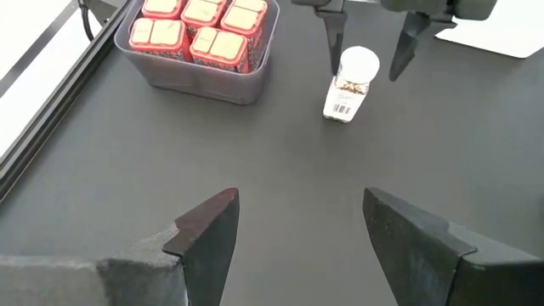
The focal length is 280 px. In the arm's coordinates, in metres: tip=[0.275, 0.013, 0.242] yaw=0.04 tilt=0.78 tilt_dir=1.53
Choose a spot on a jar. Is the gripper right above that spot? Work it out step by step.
Jar: at (348, 83)
Where the gripper would land: (268, 256)
Offset right in the image ≈ 0.086 m
Offset up in the image ≈ 0.181 m
Image right, in the arm's axes = (cos(yaw), sin(yaw)) = (cos(0.04), sin(0.04)) = (0.999, 0.040)
Image up, in the arm's axes = (-sin(yaw), cos(yaw)) = (-0.040, 0.999)
Move = offset right × image right + offset up × image up = 0.086 × (0.999, 0.040) + 0.181 × (-0.040, 0.999) = (0.079, 0.184) m
Target = tip + move = (0.275, 0.013) + (0.079, 0.184) = (0.354, 0.197) m
Distance to move = √(0.079² + 0.184²) = 0.200 m
Lined up (within 0.02 m)? 0.200 ≥ 0.02, so no
